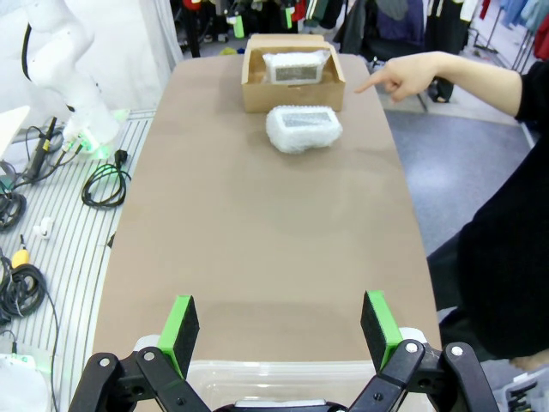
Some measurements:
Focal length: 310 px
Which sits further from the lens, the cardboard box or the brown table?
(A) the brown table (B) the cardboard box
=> B
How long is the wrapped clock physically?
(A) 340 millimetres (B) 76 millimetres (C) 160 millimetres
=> C
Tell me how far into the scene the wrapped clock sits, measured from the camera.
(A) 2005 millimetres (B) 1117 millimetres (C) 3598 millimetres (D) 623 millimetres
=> D
